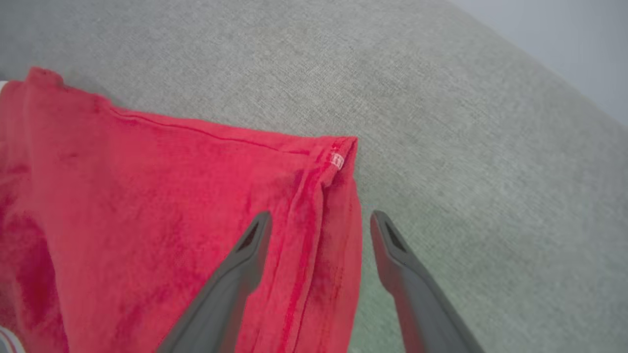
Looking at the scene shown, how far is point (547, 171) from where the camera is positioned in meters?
0.17

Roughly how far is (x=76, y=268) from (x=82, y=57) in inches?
6.73

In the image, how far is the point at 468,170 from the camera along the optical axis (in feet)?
0.56

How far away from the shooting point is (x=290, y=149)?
0.16 m

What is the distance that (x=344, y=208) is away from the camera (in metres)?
0.15

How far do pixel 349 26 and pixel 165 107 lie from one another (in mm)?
159

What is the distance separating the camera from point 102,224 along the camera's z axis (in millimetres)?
147

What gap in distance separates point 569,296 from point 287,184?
0.678ft

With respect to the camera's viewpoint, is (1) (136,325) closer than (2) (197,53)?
Yes

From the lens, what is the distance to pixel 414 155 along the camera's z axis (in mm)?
172

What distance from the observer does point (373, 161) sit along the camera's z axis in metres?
0.17

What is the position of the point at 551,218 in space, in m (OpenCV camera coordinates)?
(0.170, 0.030, 0.165)

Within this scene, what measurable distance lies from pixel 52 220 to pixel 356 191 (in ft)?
0.62

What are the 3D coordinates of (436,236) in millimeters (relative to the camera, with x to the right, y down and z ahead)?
(82, 40, 159)

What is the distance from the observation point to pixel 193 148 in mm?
165

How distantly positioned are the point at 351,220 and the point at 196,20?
0.660ft

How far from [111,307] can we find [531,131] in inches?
12.18

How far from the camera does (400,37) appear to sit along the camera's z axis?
197 millimetres

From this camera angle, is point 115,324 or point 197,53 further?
point 197,53

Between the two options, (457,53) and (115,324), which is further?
(457,53)

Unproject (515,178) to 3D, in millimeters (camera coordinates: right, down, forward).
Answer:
(147, 2, 171)
